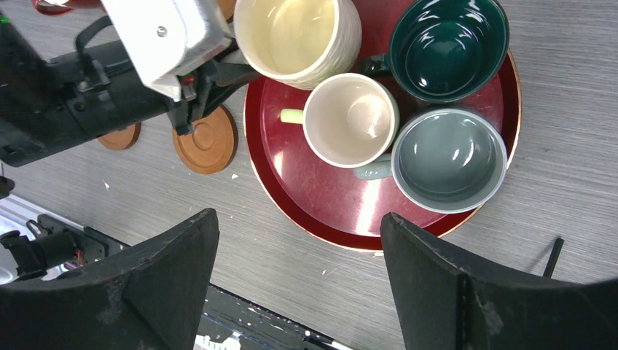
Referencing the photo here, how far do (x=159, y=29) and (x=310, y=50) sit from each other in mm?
181

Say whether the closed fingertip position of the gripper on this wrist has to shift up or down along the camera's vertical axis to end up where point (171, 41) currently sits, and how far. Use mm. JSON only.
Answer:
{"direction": "up", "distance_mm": 85}

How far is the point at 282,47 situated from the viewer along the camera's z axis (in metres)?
0.30

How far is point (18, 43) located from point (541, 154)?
1.349ft

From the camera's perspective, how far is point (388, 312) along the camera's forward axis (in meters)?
0.41

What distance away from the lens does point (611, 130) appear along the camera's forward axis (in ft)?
0.95

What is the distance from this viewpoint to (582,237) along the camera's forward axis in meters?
0.31

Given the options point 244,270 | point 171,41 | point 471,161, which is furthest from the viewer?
point 244,270

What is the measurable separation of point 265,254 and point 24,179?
1.919ft

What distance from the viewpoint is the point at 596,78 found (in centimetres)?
28.6

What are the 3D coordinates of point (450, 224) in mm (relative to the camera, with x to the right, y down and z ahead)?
(155, 49, 336)

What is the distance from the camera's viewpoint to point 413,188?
1.001ft

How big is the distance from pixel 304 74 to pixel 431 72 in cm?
14.8

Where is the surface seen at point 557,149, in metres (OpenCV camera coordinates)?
(0.249, -0.029, 0.308)

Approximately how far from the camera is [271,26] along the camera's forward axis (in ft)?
0.98

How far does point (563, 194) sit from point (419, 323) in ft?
1.02

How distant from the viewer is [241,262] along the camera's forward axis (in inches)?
19.10

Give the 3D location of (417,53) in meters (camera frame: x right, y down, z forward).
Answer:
(0.116, -0.129, 0.323)

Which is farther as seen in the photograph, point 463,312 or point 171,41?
point 171,41

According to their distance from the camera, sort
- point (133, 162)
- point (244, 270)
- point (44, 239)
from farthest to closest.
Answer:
point (44, 239), point (133, 162), point (244, 270)

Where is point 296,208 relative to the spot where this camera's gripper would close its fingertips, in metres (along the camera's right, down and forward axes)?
(-0.008, 0.022, 0.271)

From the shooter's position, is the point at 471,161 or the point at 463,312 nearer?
the point at 463,312

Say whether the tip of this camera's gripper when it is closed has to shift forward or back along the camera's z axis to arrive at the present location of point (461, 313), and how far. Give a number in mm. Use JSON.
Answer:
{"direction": "back", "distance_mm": 76}

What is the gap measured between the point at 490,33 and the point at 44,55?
0.70 metres

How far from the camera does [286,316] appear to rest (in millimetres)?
474

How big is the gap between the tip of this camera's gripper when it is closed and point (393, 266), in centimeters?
4.8

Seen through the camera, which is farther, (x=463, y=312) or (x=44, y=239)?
(x=44, y=239)
